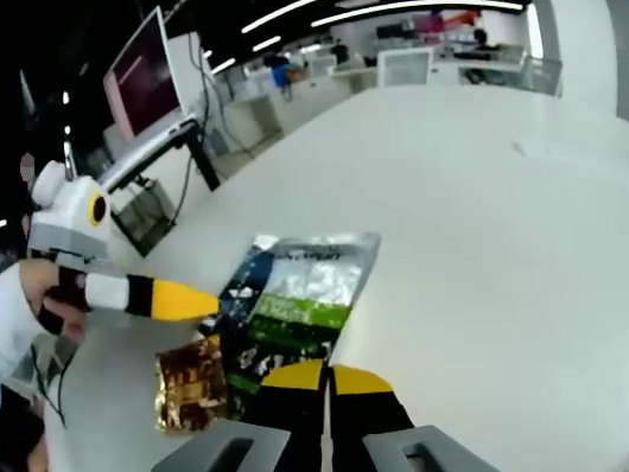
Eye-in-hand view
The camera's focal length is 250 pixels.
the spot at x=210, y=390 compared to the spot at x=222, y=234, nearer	the spot at x=210, y=390
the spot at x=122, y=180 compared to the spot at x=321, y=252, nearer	the spot at x=321, y=252
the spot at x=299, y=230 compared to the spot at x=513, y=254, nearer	the spot at x=513, y=254
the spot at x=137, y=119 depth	43 centimetres
